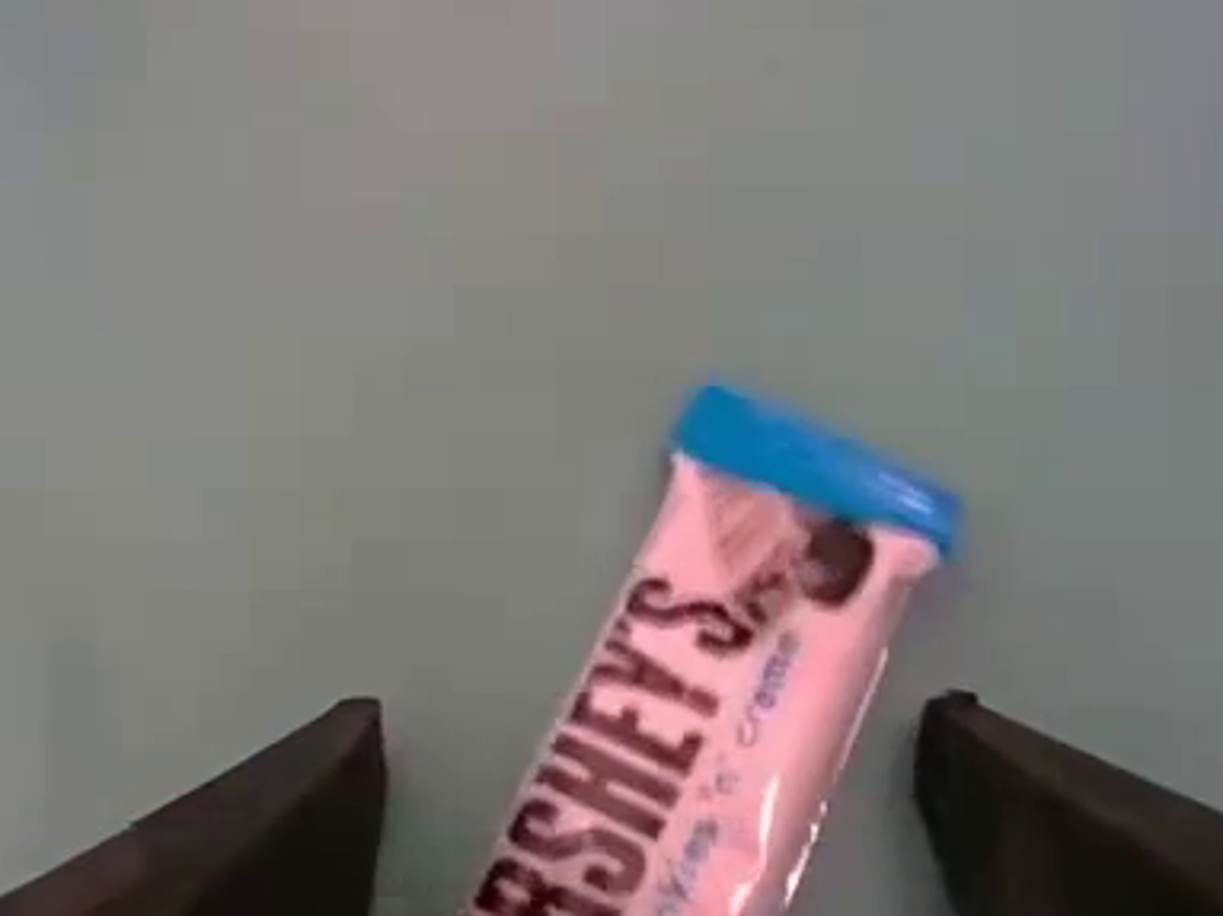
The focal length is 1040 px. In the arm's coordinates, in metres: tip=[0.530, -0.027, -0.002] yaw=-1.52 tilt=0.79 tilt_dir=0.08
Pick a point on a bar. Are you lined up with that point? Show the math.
Bar: at (653, 825)
Where the gripper would land, going straight down: (660, 743)
Error right in the picture ≈ -0.001 m
Error up in the picture ≈ -0.009 m
Picture right, in the arm's axes = (cos(yaw), sin(yaw)) = (cos(-1.52), sin(-1.52)) = (0.051, -0.999)
Picture up, in the arm's axes = (-sin(yaw), cos(yaw)) = (0.999, 0.051)
Move = error right × picture right + error up × picture up = -0.001 × (0.051, -0.999) + (-0.009) × (0.999, 0.051) = (-0.009, 0.001) m
Target = tip + move = (0.530, -0.027) + (-0.009, 0.001) = (0.521, -0.026) m
Distance to move = √((-0.009)² + 0.001²) = 0.009 m
Lined up (within 0.02 m)? 0.009 < 0.02, so yes
